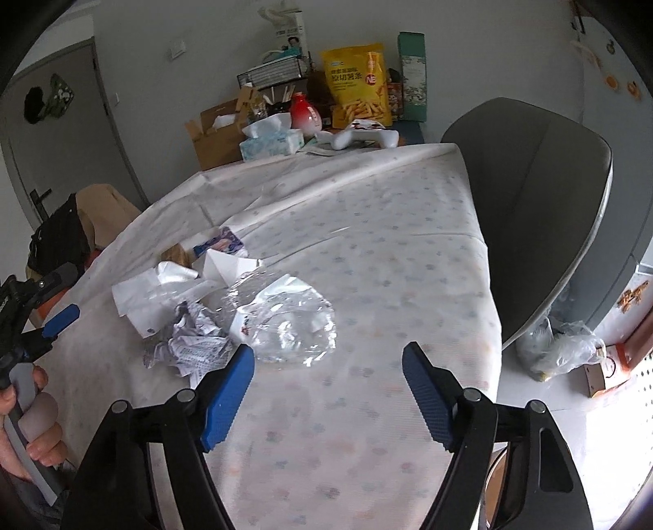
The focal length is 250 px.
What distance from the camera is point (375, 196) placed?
0.33m

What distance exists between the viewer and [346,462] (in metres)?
0.12

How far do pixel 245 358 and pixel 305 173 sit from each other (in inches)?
13.93

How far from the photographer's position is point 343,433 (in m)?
0.14

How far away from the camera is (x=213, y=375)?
0.08 metres

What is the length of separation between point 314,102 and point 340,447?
3.232 feet

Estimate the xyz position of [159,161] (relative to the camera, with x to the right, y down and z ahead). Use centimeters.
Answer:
(-105.9, -75.1, 120.2)

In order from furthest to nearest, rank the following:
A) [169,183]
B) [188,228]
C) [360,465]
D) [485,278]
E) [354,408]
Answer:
[169,183] > [188,228] > [485,278] > [354,408] > [360,465]

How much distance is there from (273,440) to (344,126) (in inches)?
31.63

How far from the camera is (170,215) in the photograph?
43.2cm

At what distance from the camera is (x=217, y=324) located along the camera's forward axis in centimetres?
16.0

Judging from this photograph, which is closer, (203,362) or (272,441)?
(272,441)

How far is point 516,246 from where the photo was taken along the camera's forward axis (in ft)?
1.39

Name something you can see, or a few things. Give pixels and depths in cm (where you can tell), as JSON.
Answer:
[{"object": "cardboard box", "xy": [212, 135], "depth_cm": 54.5}, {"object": "white dotted tablecloth", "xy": [367, 253], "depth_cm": 25.2}, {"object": "grey chair", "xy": [539, 212]}, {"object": "blue wrapper", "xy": [220, 245]}, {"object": "red bottle", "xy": [304, 112], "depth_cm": 57.6}, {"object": "clear crumpled plastic bag", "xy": [286, 318]}]

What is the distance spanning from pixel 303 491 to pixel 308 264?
204mm

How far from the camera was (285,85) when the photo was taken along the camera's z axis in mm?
692

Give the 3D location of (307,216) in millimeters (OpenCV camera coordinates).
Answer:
(-26, -82, 322)

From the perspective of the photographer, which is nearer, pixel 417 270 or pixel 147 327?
pixel 147 327
